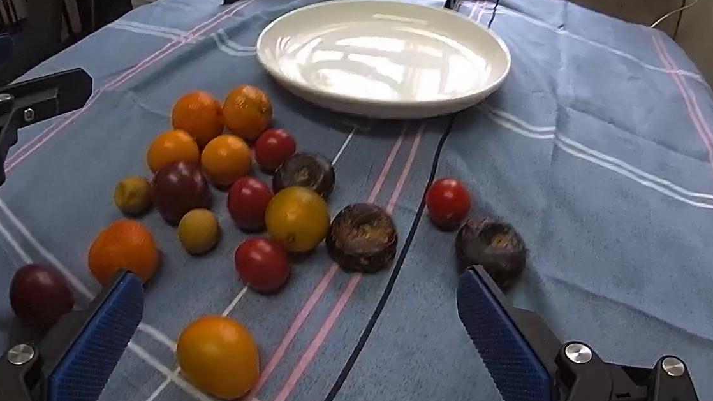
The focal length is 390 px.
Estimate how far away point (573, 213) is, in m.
0.23
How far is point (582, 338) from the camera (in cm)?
16.0
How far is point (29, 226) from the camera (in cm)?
24.5
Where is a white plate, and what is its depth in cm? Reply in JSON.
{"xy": [375, 58], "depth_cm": 39.4}
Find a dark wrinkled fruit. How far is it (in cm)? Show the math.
Location: (361, 243)
Edges: (326, 238), (396, 238)
Size in the image = 396 − 326 = 70 px
Physical size ≈ 4.0 cm
Depth = focal length × physical size ÷ size in the image = 390 × 4.0 ÷ 70 = 22.3 cm
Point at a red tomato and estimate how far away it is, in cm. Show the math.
Location: (261, 260)
Edges: (235, 265), (290, 265)
Size in the image = 290 − 235 = 55 px
Physical size ≈ 2.9 cm
Depth = focal length × physical size ÷ size in the image = 390 × 2.9 ÷ 55 = 20.6 cm
